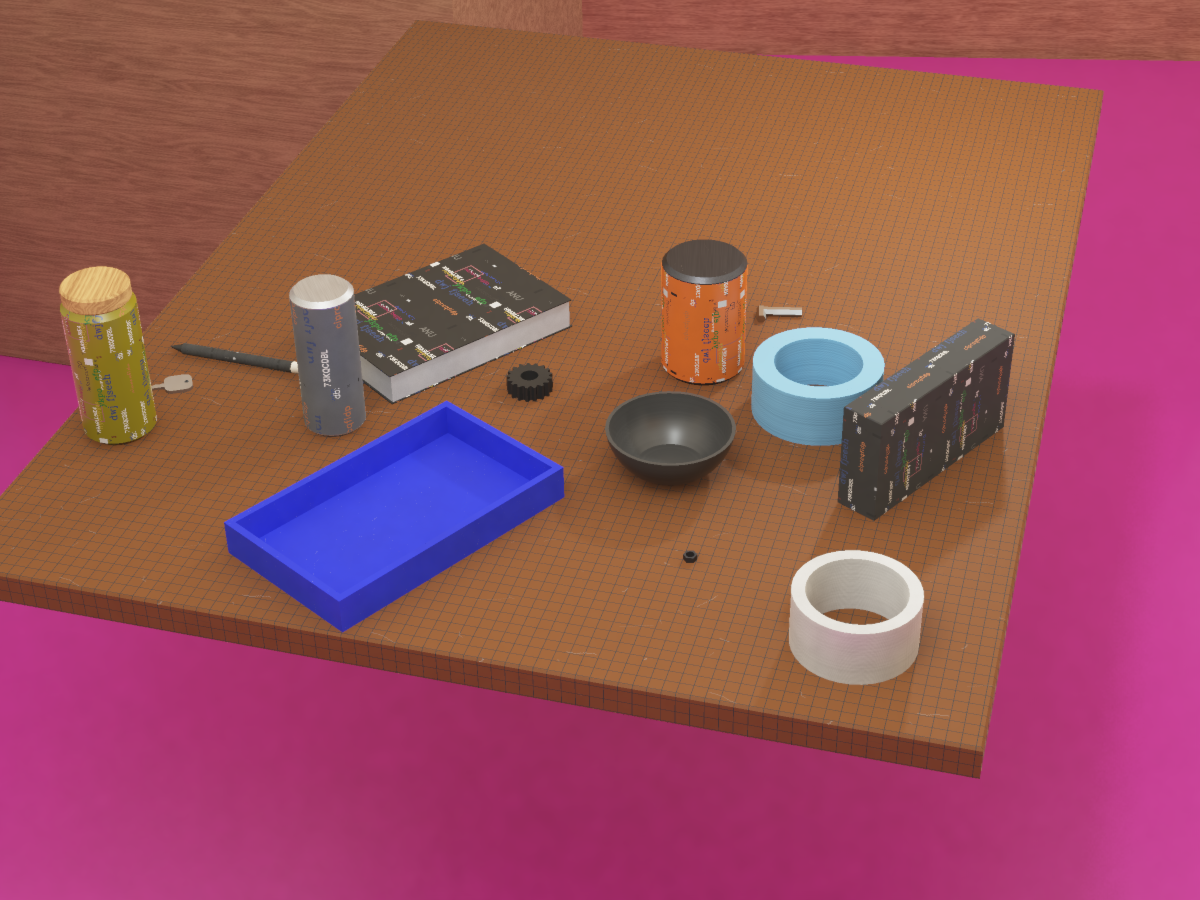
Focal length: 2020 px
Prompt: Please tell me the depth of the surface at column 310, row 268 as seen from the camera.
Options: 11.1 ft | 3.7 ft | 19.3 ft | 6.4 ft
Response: 6.4 ft

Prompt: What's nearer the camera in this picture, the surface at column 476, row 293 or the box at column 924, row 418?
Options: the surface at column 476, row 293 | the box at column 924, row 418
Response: the box at column 924, row 418

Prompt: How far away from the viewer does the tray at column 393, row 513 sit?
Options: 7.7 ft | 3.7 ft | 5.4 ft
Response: 5.4 ft

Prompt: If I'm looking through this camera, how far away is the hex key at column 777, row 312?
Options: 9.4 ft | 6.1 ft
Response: 6.1 ft

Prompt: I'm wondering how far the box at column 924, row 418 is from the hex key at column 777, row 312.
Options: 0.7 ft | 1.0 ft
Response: 1.0 ft

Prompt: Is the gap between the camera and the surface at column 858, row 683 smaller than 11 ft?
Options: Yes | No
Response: Yes

